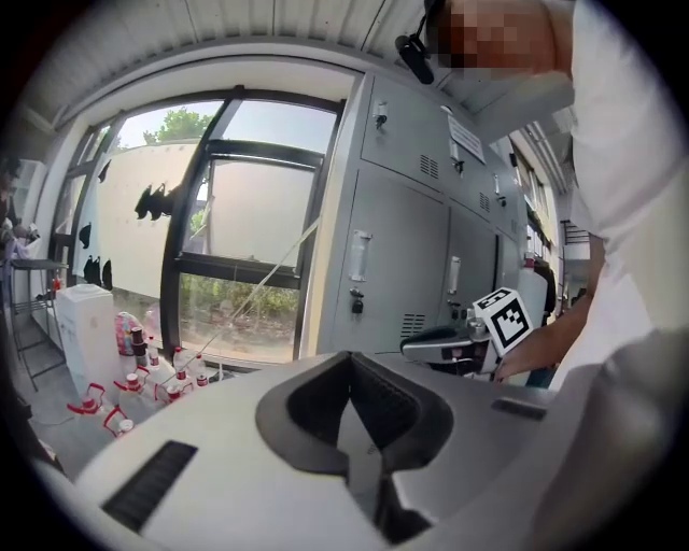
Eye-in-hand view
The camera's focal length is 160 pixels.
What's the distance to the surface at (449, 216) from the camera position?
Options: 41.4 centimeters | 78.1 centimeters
41.4 centimeters
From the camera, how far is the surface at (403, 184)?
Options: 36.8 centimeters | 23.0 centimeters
36.8 centimeters
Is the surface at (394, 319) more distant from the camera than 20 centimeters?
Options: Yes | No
Yes
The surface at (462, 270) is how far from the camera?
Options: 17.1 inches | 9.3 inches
17.1 inches
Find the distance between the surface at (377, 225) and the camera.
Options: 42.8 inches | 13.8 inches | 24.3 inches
13.8 inches
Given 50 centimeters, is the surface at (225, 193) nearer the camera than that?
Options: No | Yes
No
